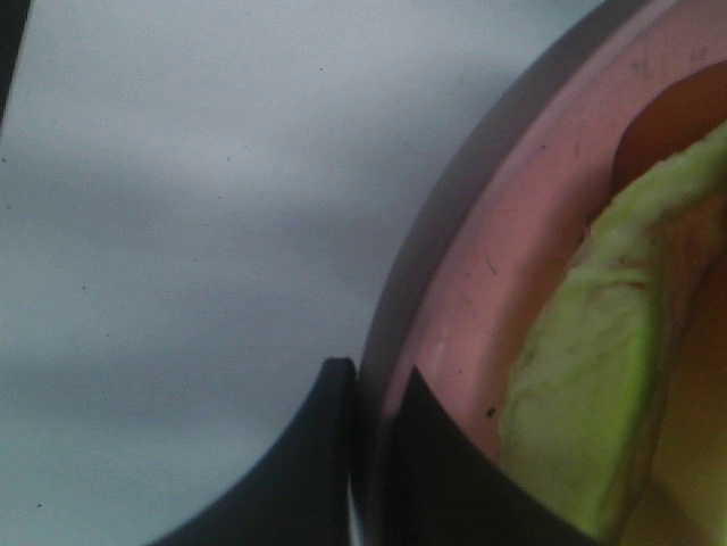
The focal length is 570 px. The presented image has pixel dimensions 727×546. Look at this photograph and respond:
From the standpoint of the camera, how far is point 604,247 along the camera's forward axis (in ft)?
0.382

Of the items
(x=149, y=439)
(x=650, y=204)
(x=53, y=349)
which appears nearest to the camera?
(x=650, y=204)

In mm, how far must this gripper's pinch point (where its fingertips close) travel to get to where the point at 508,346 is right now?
33

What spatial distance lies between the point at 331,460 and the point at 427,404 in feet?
0.074

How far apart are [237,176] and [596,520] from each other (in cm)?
16.5

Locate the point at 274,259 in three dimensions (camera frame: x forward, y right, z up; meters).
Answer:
(0.238, -0.038, -0.004)

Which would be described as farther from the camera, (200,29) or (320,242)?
(320,242)

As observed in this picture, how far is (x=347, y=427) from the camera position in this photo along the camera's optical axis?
9.3 centimetres

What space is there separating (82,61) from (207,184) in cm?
5.7

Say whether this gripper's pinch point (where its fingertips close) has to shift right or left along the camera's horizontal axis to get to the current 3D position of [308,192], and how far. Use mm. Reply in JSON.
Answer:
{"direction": "left", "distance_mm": 23}

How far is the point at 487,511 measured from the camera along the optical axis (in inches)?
2.62

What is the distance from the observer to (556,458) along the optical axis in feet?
0.380

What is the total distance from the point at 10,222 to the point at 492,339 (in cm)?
16.9

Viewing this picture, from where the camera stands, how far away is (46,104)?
189mm

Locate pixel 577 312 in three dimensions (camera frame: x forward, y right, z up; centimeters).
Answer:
(11.7, 4.4, -1.2)

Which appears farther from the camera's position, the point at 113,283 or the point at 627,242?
the point at 113,283

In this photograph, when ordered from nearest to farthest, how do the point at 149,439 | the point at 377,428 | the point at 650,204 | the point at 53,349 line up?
the point at 377,428, the point at 650,204, the point at 53,349, the point at 149,439

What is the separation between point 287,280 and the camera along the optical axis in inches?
9.60

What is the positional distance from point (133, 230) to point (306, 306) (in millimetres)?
79

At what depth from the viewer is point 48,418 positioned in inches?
8.84

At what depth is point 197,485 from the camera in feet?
0.858

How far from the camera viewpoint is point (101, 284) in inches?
8.48

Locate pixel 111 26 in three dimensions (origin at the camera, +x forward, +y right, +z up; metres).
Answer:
(0.189, -0.083, 0.074)

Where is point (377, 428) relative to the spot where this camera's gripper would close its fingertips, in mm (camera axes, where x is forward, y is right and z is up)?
(-26, 2, 2)

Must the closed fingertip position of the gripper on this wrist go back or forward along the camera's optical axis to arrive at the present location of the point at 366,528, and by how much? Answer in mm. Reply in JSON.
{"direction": "back", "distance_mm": 27}

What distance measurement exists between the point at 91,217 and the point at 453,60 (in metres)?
0.155

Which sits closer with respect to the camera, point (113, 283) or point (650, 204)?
point (650, 204)
